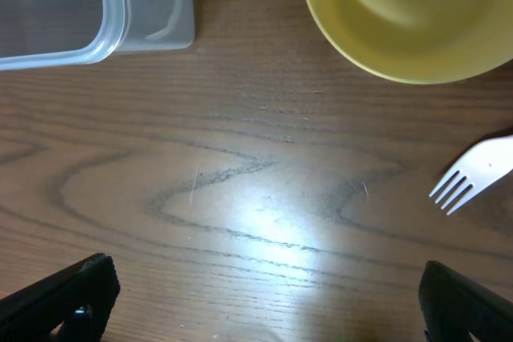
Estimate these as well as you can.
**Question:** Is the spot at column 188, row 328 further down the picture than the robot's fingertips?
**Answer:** Yes.

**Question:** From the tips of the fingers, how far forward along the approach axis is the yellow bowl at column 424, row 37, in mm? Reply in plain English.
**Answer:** Roughly 122 millimeters.

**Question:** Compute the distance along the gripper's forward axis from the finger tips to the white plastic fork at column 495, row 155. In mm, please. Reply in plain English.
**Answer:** Approximately 102 millimeters.

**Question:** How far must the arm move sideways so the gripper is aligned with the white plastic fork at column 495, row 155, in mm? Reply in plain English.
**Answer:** 137 millimeters right.

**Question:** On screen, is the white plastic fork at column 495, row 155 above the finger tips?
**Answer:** Yes.

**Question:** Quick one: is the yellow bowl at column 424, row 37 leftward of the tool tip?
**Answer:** no

